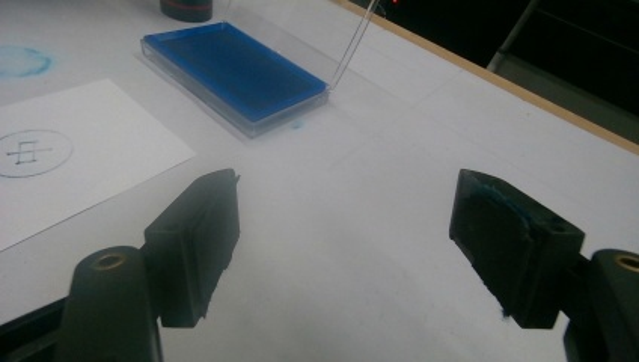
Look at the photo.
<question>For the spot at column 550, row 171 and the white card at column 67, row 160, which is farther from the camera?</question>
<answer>spot at column 550, row 171</answer>
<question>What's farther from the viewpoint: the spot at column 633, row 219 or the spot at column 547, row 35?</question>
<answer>spot at column 547, row 35</answer>
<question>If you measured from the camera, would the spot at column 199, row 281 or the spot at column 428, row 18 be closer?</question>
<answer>spot at column 199, row 281</answer>
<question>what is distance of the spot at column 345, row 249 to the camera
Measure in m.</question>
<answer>0.183</answer>
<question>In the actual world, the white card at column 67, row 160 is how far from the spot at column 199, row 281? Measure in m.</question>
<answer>0.164</answer>
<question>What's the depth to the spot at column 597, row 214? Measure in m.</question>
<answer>0.258</answer>
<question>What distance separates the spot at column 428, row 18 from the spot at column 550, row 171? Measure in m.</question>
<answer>1.617</answer>
